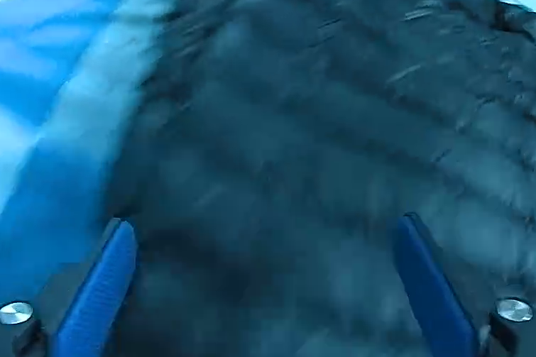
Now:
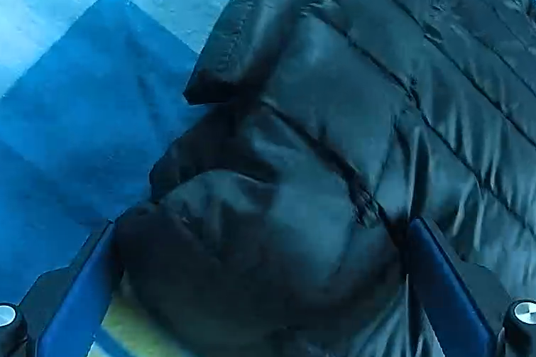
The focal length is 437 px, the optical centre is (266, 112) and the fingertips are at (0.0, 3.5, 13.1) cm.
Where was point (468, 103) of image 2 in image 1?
[342, 166]
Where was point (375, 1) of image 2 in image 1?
[228, 102]
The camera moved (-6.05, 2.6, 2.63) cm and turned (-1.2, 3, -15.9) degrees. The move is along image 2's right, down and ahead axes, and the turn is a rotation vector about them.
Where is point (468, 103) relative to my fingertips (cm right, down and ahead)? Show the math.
Match in image 1: (342, 166)
Lens distortion: too large to triangulate
Depth ≈ 15.8 cm
Right of the camera ≈ 7.9 cm
Down from the camera ≈ -0.3 cm
Offset = (right, down, depth) − fingertips = (7.9, -0.3, 15.8) − (0.0, 3.5, 13.1) = (7.9, -3.8, 2.7) cm
Between the fingers? no
